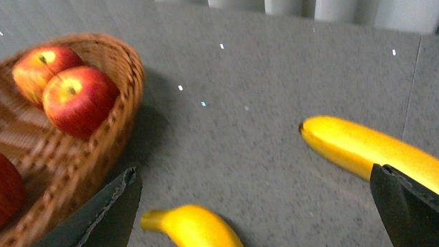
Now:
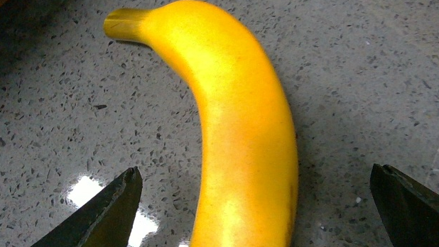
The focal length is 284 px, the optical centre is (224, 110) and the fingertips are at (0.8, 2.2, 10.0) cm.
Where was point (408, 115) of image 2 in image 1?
out of view
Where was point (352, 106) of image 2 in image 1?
out of view
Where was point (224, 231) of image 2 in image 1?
out of view
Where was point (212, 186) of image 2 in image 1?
out of view
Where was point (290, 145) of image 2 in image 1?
out of view
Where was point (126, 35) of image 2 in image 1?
[153, 228]
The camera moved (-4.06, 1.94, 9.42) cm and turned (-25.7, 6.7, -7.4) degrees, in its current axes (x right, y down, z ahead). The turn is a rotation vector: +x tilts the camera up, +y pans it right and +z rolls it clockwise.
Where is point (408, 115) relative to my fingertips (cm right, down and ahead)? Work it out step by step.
In image 1: out of view, so can't triangulate
Estimated depth ≈ 13.8 cm
Right of the camera ≈ 9.1 cm
Down from the camera ≈ 0.3 cm
From the fingertips = (right, down, depth) - fingertips = (9.1, 0.3, 13.8) - (0.8, 2.2, 10.0) = (8.3, -1.9, 3.8) cm
Is that point where the fingertips would close? no
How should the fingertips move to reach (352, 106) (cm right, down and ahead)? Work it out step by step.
In image 1: out of view, so can't triangulate
Estimated depth ≈ 14.1 cm
Right of the camera = (x - centre x) · depth / focal length = (352 - 224) · 14.1 / 284 = 6.4 cm
Down from the camera = (y - centre y) · depth / focal length = (106 - 110) · 14.1 / 284 = -0.2 cm
From the fingertips = (right, down, depth) - fingertips = (6.4, -0.2, 14.1) - (0.8, 2.2, 10.0) = (5.6, -2.4, 4.1) cm
Is that point where the fingertips would close? no
